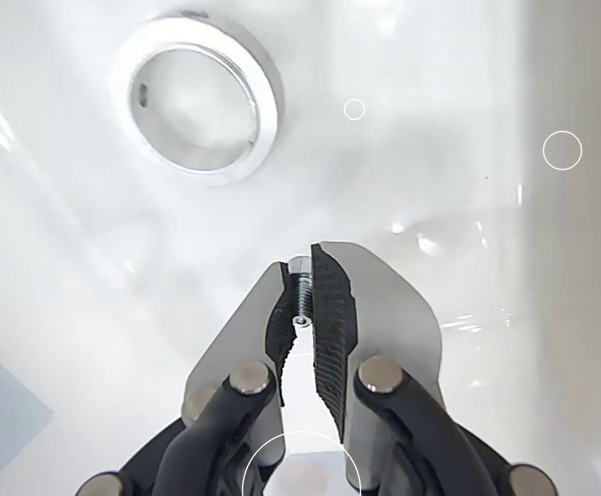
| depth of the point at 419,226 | 0.158 m |
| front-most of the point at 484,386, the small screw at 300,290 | the small screw at 300,290 |
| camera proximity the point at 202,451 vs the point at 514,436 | the point at 202,451 |
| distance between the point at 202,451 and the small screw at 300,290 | 0.060 m |
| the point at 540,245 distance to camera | 0.149 m |
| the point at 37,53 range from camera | 0.140 m |
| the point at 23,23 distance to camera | 0.135 m |
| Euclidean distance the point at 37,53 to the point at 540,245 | 0.179 m |
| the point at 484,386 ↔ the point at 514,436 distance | 0.025 m |
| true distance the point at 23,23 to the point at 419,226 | 0.141 m |
